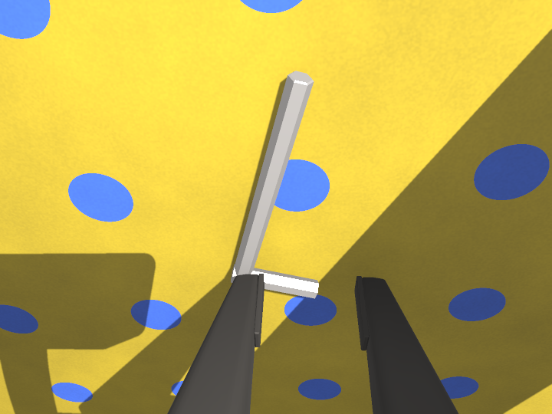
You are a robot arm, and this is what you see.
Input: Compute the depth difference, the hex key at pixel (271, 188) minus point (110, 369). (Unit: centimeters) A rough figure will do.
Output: -7 centimetres
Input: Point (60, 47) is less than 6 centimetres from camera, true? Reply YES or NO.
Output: NO
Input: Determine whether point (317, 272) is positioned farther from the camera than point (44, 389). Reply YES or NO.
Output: NO
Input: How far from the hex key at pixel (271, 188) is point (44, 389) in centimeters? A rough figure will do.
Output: 15 centimetres
